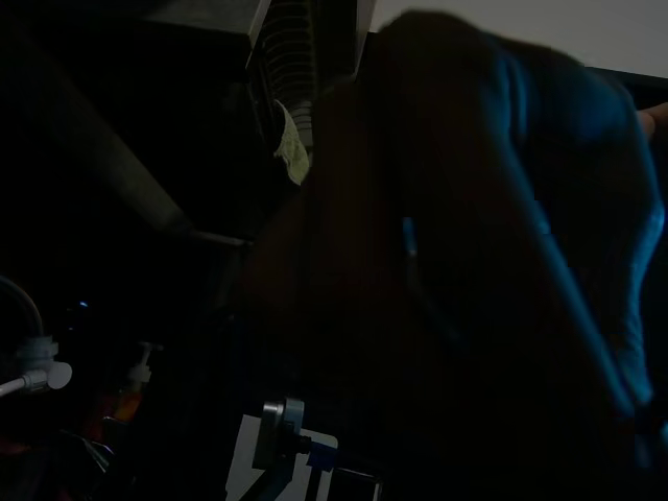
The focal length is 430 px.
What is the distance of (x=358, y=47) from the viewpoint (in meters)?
0.760

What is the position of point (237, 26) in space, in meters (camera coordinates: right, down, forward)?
(-0.068, -0.147, 0.285)

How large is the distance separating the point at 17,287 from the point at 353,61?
0.620 meters

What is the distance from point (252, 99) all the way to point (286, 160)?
0.218ft

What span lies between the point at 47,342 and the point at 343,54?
0.623 metres

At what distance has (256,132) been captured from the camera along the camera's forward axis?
0.401m

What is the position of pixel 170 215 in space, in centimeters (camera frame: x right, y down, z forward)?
(-27.2, -5.3, 68.8)

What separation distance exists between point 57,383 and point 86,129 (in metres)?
0.268

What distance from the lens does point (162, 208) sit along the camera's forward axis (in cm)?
66.7

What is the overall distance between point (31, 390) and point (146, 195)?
32.6 cm

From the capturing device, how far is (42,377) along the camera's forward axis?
14.66 inches

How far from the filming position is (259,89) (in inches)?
14.29

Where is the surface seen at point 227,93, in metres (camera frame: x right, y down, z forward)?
(-0.092, -0.127, 0.350)

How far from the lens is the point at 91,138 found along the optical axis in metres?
0.486

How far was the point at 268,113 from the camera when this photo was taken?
399 millimetres

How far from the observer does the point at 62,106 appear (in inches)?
17.01

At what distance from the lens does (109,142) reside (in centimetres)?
50.3
